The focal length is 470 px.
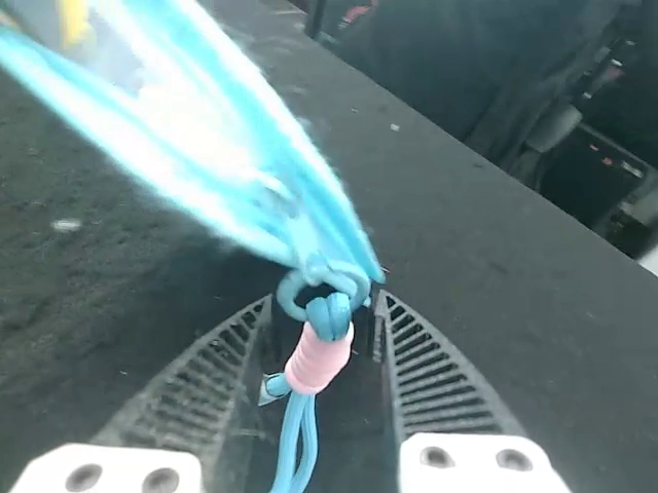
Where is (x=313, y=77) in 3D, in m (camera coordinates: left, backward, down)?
(0.009, -0.443, -0.157)

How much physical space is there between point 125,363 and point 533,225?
0.310 meters

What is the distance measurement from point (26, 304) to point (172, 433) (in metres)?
0.175

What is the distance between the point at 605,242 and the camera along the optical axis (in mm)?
383

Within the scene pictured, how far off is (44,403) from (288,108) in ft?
0.933

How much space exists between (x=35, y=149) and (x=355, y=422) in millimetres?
248

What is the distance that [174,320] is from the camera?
233 millimetres

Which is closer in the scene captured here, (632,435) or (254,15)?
(632,435)

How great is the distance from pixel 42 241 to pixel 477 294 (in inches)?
10.06

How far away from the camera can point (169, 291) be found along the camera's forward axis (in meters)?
0.243

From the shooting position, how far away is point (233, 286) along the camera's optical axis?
0.256 metres

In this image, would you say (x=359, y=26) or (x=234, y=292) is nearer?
(x=234, y=292)

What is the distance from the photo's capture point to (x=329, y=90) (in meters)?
0.434

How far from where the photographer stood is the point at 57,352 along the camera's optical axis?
0.206 metres

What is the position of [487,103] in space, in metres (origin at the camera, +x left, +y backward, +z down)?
(-0.230, -0.648, -0.193)

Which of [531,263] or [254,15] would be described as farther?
[254,15]

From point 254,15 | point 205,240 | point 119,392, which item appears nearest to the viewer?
point 119,392

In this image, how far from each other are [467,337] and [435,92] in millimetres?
476

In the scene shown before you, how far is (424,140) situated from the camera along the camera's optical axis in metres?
0.417

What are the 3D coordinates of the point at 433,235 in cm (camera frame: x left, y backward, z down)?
(-7.9, -33.1, -0.4)

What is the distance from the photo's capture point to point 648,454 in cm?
25.4

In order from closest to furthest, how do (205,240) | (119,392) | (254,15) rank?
(119,392), (205,240), (254,15)

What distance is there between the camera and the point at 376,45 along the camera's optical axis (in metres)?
0.652
